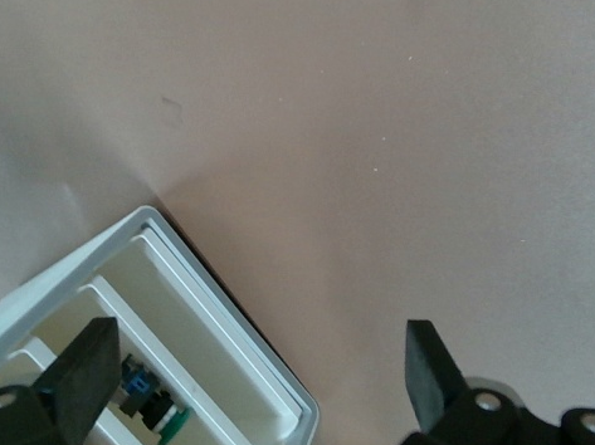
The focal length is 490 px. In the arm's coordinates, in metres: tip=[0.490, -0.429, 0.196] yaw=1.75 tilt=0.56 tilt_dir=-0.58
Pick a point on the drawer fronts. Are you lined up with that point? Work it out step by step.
Drawer fronts: pixel (201, 352)
Spot straight below the gripper: (395, 123)
Offset right in the image ≈ -0.170 m
Offset up in the image ≈ -0.268 m
Image right, in the arm's axes = (cos(yaw), sin(yaw)) = (cos(1.75), sin(1.75)) = (-0.178, 0.984)
Image up, in the arm's axes = (-sin(yaw), cos(yaw)) = (-0.984, -0.178)
Move = offset right × image right + offset up × image up = -0.170 × (-0.178, 0.984) + (-0.268) × (-0.984, -0.178) = (0.294, -0.120) m
New position = tip + move = (0.490, -0.429) + (0.294, -0.120) = (0.784, -0.549) m
Length of the move = √(0.294² + (-0.120)²) = 0.318 m
Lined up (within 0.02 m)? 0.318 ≥ 0.02, so no
